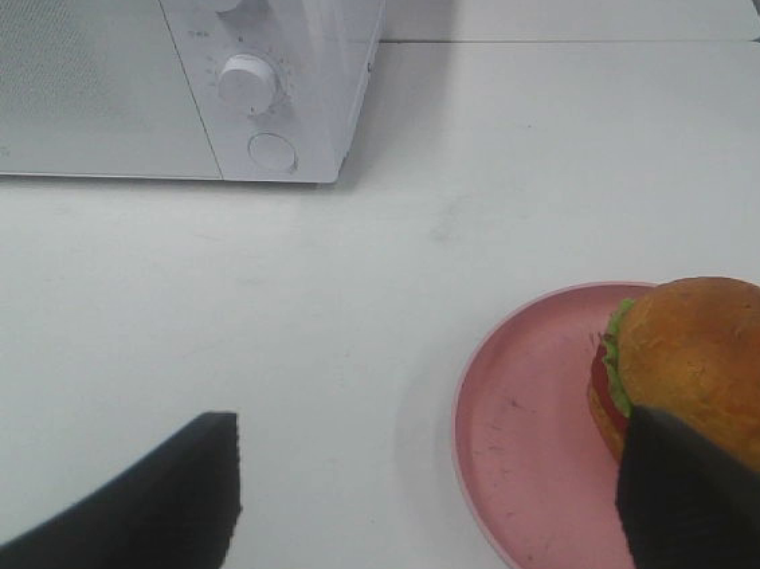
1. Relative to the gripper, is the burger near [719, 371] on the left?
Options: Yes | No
No
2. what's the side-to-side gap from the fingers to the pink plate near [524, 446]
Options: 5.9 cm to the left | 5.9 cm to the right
5.9 cm to the right
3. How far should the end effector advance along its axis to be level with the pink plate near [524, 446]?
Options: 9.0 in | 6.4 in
9.0 in
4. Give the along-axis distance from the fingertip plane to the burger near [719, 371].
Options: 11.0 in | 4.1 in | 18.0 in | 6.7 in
6.7 in
